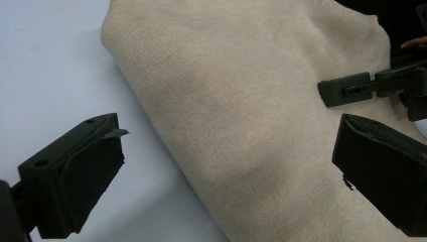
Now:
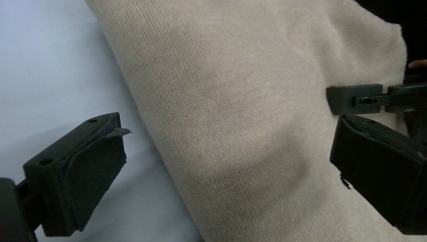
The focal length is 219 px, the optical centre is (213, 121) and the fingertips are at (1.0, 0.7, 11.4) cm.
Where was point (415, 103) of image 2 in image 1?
[403, 85]
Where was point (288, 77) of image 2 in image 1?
[271, 77]
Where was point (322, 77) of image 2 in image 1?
[312, 72]
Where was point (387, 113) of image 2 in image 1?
[379, 98]
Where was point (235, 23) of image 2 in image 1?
[219, 41]
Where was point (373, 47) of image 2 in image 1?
[354, 40]
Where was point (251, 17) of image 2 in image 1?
[235, 32]
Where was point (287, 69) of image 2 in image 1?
[270, 70]
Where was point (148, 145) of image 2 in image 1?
[164, 151]
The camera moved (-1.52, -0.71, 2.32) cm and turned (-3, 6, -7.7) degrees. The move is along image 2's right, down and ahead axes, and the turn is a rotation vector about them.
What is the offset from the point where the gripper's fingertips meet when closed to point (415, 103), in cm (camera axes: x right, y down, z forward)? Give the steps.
Same point in image 1: (403, 85)
Lens distortion: small
Without the rotation = (403, 85) rotated by (3, -6, 7.7) degrees = (371, 99)
Shift in x = 371 - 415 = -44 px
Pixels from centre = 371 - 213 = 158 px
Depth = (focal length * move right - pixels from centre * move ahead) / shift = (219 * (-1.52) - 158 * 2.32) / (-44) = (-332.88 - 366.56) / (-44) = -699.44 / (-44) = 15.9 cm
Right of the camera = (x - centre x) * depth / focal length = (415 - 213) * 15.9 / 219 = 14.7 cm
Down from the camera = (y - centre y) * depth / focal length = (103 - 121) * 15.9 / 219 = -1.3 cm
From the fingertips = (right, down, depth) - fingertips = (14.7, -1.3, 15.9) - (1.0, 0.7, 11.4) = (13.7, -2.0, 4.5) cm
Between the fingers? no
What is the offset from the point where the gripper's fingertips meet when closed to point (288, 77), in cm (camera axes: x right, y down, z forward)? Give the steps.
Same point in image 1: (271, 77)
Lens distortion: small
Without the rotation = (271, 77) rotated by (3, -6, 7.7) degrees = (254, 73)
Shift in x = 254 - 288 = -34 px
Pixels from centre = 254 - 213 = 41 px
Depth = (focal length * move right - pixels from centre * move ahead) / shift = (219 * (-1.52) - 41 * 2.32) / (-34) = (-332.88 - 95.12) / (-34) = -428 / (-34) = 12.6 cm
Right of the camera = (x - centre x) * depth / focal length = (288 - 213) * 12.6 / 219 = 4.3 cm
Down from the camera = (y - centre y) * depth / focal length = (77 - 121) * 12.6 / 219 = -2.5 cm
From the fingertips = (right, down, depth) - fingertips = (4.3, -2.5, 12.6) - (1.0, 0.7, 11.4) = (3.3, -3.2, 1.2) cm
Between the fingers? no
